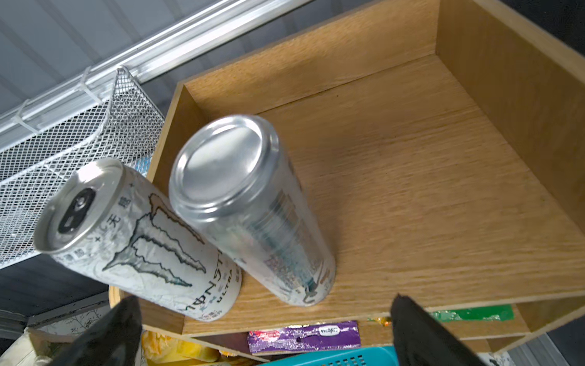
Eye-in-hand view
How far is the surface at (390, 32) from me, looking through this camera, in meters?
I'd estimate 0.285 meters.
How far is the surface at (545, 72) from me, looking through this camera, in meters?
I'd estimate 0.176 meters.
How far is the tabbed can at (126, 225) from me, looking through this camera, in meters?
I'd estimate 0.126 meters.
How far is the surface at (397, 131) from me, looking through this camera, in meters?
I'd estimate 0.267 meters.
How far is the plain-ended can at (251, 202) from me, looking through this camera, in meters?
I'd estimate 0.106 meters.
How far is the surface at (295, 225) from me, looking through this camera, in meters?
I'd estimate 0.136 meters.
